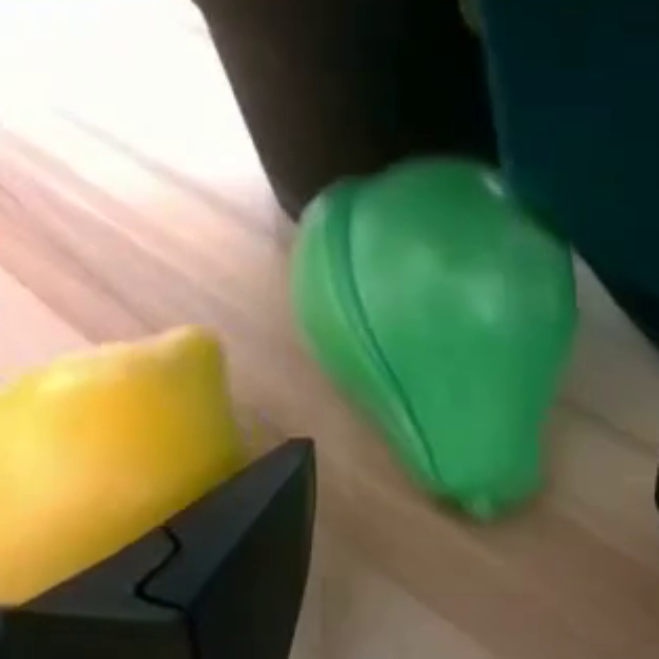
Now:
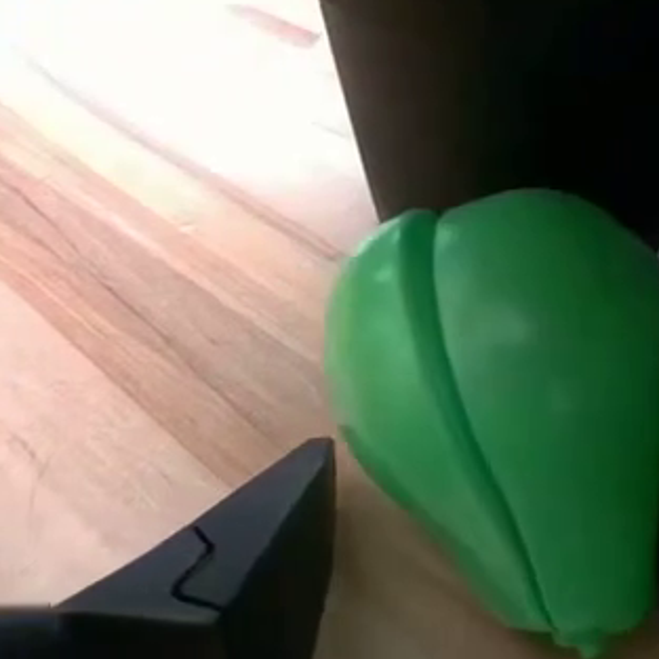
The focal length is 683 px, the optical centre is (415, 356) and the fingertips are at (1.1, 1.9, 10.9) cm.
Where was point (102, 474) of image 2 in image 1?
[39, 373]
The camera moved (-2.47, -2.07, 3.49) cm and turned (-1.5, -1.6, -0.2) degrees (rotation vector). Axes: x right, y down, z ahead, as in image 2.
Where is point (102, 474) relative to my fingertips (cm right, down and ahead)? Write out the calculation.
Same point in image 1: (39, 373)
Lens distortion: small
Without the rotation = (39, 373) rotated by (1.5, 1.6, 0.2) degrees = (64, 354)
Parallax in y = 354 - 474 = -120 px
Pixels from centre = 354 - 356 = -2 px
Depth = (focal length * move down - pixels from centre * move ahead) / parallax = (683 * (-2.07) - (-2) * 3.49) / (-120) = (-1413.81 - (-6.98)) / (-120) = -1406.83 / (-120) = 11.7 cm
Right of the camera = (x - centre x) * depth / focal length = (102 - 415) * 11.7 / 683 = -5.4 cm
Down from the camera = (y - centre y) * depth / focal length = (474 - 356) * 11.7 / 683 = 2.0 cm
From the fingertips = (right, down, depth) - fingertips = (-5.4, 2.0, 11.7) - (1.1, 1.9, 10.9) = (-6.5, 0.1, 0.8) cm
Between the fingers? no
